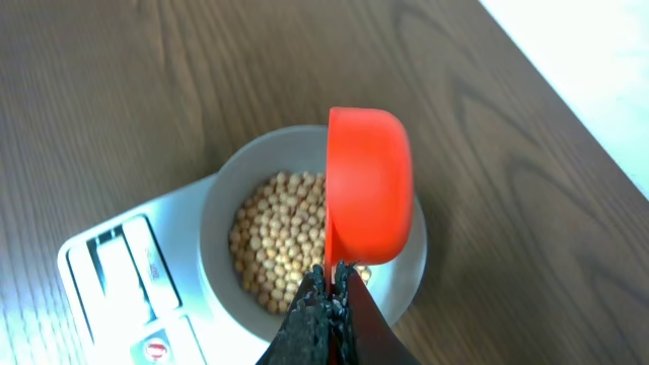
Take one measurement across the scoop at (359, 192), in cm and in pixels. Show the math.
Physical size ~ 2.7 cm
Edge pixels: (326, 192), (413, 193)
Size in pixels = sqrt((413 - 326)**2 + (193 - 192)**2) = 87 px
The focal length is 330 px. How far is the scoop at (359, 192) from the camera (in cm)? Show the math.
Distance = focal length * physical size / size in pixels = 330 * 2.7 / 87 = 10.2 cm
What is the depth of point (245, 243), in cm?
20.0
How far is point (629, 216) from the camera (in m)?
0.306
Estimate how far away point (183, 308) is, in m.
0.206
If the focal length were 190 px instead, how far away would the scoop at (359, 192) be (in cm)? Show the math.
Distance = focal length * physical size / size in pixels = 190 * 2.7 / 87 = 5.9 cm
